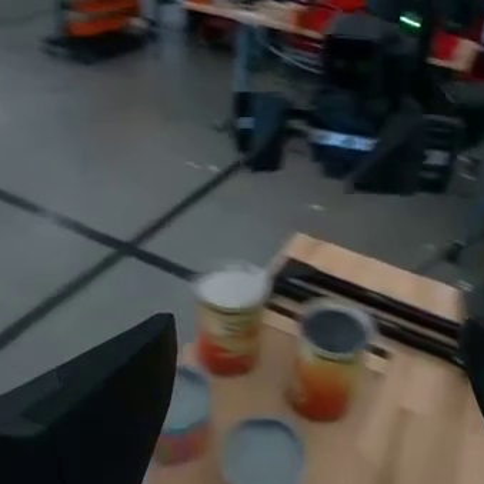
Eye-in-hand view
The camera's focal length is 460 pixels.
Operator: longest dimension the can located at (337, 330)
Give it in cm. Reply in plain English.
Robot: close to 10.8cm
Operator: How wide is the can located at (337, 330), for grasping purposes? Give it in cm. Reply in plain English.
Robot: About 5.3cm across.
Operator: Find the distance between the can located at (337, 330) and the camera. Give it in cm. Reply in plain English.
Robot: About 40.3cm.
